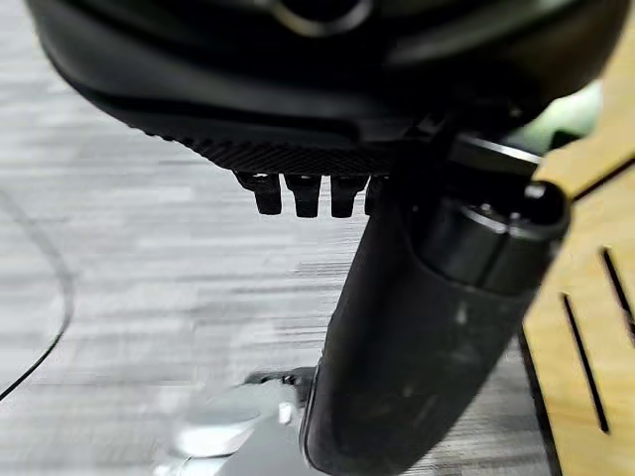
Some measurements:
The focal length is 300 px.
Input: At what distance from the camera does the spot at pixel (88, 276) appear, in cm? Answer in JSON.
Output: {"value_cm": 71.6}
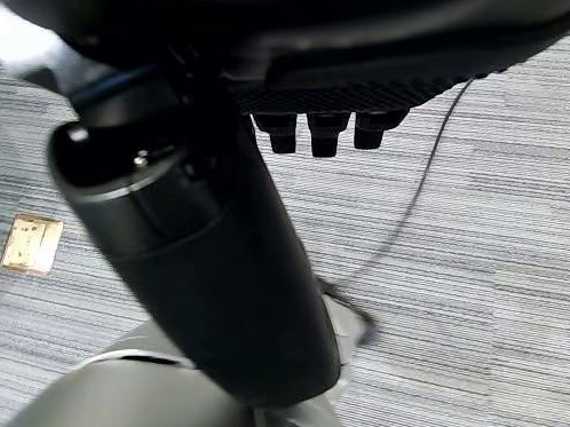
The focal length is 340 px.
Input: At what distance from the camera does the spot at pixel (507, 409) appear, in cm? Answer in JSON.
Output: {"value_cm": 54.4}
